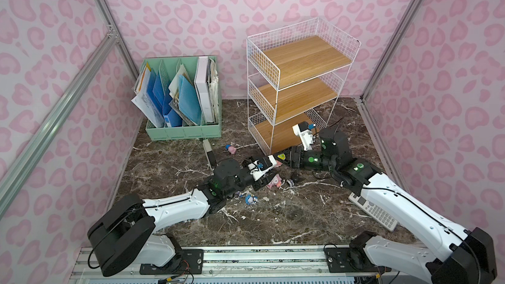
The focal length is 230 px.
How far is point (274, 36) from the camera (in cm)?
79.1
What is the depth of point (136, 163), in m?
0.995
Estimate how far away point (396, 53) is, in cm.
102.1
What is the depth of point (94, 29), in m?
0.855
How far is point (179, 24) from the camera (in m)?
0.962
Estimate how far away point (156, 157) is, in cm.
101.6
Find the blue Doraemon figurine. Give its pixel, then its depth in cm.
(250, 199), 86.0 cm
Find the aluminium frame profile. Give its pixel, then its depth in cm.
(54, 122), 63.4 cm
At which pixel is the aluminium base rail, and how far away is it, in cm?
(189, 261), 74.9 cm
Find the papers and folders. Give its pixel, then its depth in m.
(186, 102), 0.957 m
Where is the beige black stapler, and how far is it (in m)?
(209, 151), 0.976 m
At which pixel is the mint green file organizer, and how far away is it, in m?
(189, 131), 1.031 m
